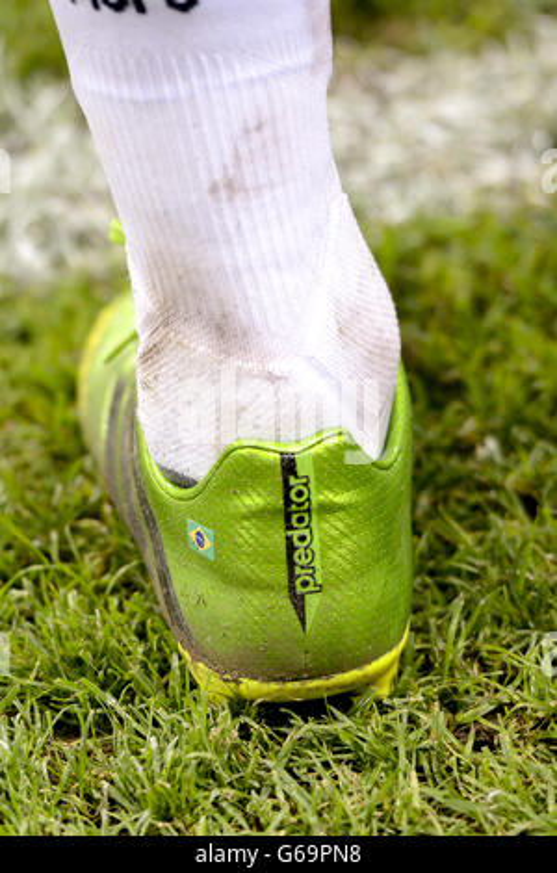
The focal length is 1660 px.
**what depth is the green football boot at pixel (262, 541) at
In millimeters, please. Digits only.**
487

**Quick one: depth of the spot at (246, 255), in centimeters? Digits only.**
47.0

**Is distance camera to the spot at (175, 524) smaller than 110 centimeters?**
yes

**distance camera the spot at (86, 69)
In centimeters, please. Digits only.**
46.2

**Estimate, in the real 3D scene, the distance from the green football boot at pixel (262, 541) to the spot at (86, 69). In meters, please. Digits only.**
0.144

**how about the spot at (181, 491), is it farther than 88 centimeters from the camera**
no

